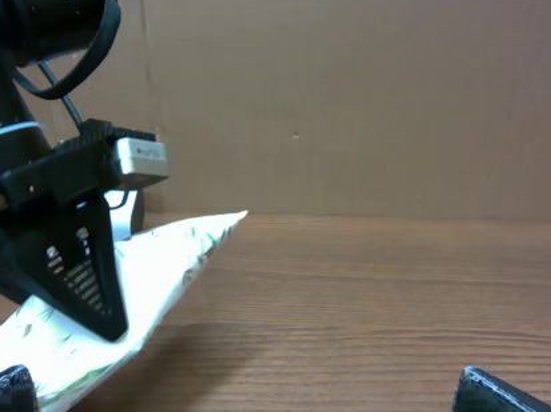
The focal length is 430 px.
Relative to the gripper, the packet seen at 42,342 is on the left.
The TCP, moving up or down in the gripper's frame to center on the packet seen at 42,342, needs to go 3.0 in down.
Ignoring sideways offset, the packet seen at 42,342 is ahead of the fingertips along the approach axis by 4.3 in.
